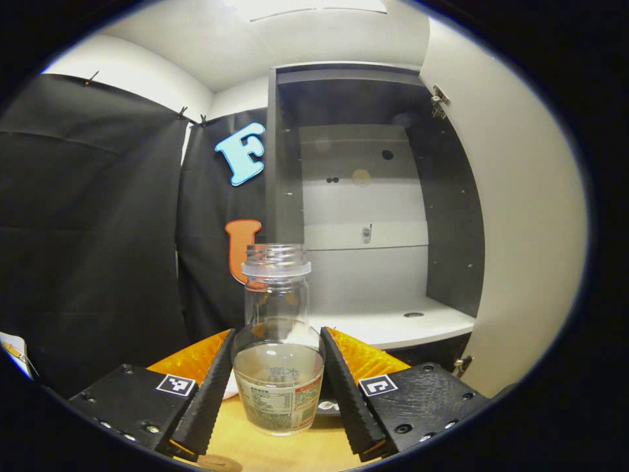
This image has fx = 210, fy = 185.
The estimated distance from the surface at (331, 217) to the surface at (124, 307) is 65.3 cm.
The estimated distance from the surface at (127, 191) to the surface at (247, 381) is 68.6 cm.
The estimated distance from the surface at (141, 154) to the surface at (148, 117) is 18.8 cm.
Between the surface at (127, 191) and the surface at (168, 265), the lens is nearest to the surface at (127, 191).
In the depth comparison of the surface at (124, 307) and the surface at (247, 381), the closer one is the surface at (247, 381).
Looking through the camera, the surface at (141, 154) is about 47.0 cm away.
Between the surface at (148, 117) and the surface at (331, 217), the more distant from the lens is the surface at (148, 117).
